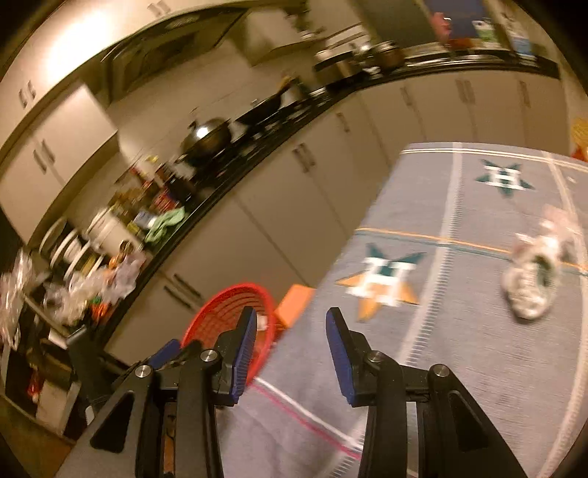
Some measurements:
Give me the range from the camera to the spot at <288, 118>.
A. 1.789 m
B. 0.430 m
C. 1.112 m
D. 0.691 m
C
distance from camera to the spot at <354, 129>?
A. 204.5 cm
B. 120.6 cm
B
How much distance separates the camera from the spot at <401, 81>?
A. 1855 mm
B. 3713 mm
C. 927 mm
C
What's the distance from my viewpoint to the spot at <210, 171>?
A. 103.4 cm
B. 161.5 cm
A
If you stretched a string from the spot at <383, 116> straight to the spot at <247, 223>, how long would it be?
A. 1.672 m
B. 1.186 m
B
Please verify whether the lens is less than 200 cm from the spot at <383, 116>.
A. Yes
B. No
A
